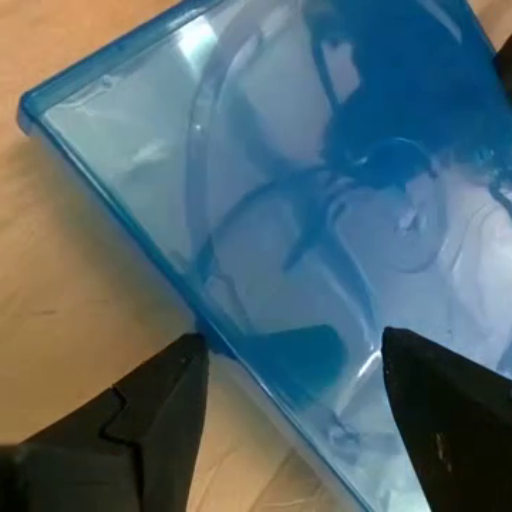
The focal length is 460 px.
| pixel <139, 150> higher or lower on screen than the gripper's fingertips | higher |
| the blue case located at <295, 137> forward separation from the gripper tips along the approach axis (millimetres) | 38 |
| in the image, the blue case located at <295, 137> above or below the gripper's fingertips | above |
